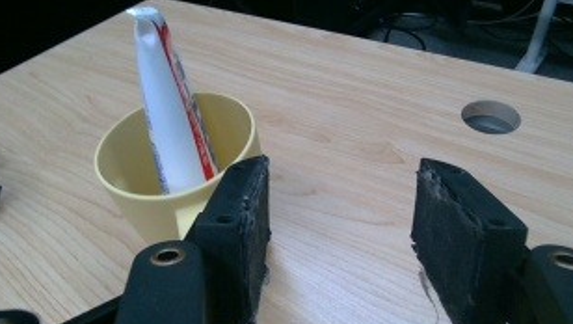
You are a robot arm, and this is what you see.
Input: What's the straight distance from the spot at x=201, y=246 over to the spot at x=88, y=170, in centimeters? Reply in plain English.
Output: The direct distance between the spot at x=201, y=246 and the spot at x=88, y=170 works out to 33.7 centimeters.
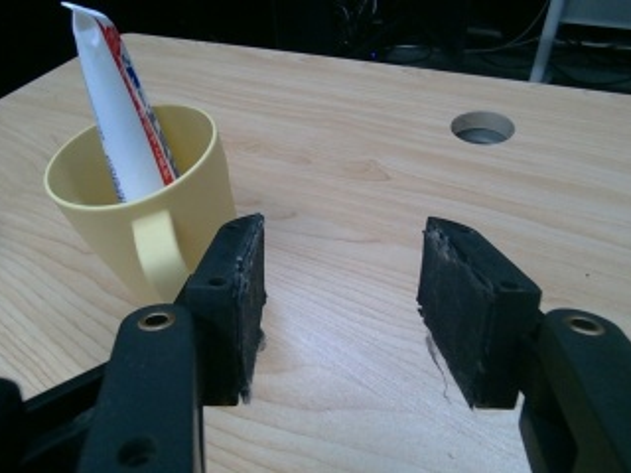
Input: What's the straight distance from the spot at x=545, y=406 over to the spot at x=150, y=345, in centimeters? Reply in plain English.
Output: The direct distance between the spot at x=545, y=406 and the spot at x=150, y=345 works out to 6.2 centimeters.
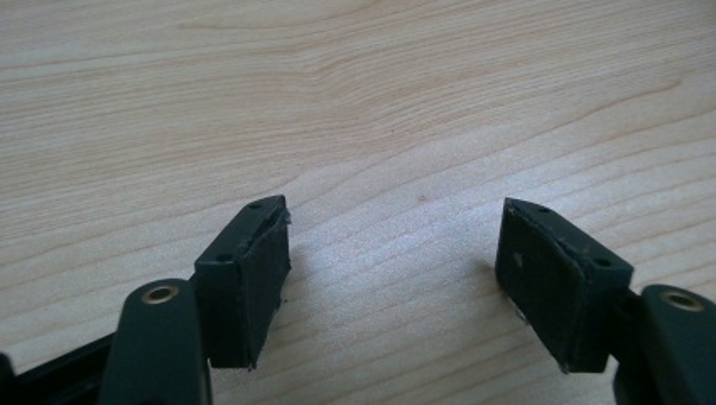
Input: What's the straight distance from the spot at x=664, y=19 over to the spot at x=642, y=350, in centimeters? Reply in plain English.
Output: The direct distance between the spot at x=664, y=19 and the spot at x=642, y=350 works out to 18.6 centimeters.
